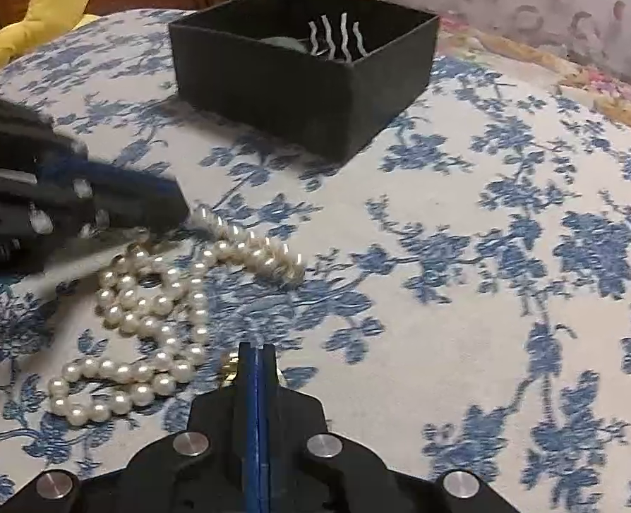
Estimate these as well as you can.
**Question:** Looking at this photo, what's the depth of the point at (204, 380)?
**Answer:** I'd estimate 141mm.

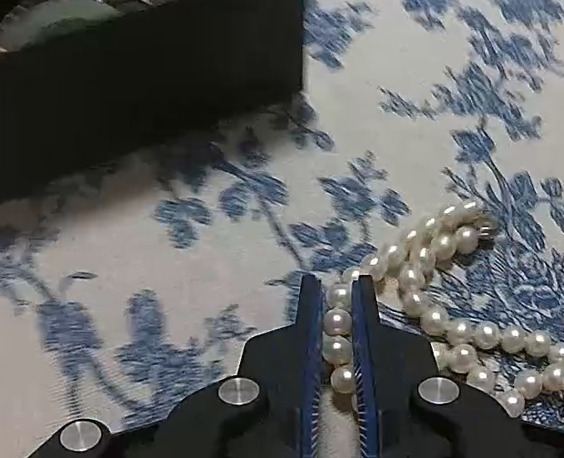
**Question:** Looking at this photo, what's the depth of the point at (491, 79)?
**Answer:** I'd estimate 192mm.

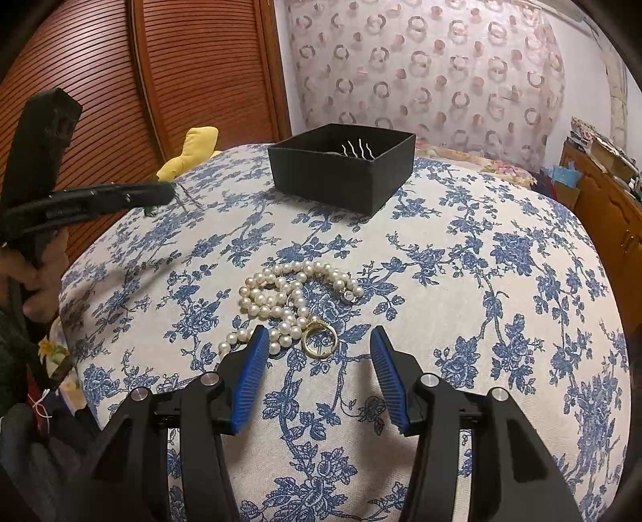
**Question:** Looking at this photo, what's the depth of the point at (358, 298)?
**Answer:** I'd estimate 161mm.

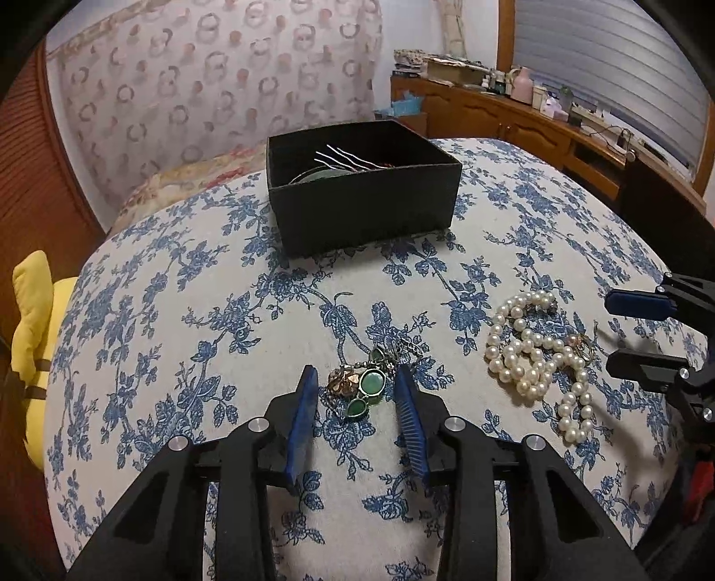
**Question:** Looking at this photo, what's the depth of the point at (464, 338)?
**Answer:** I'd estimate 142mm.

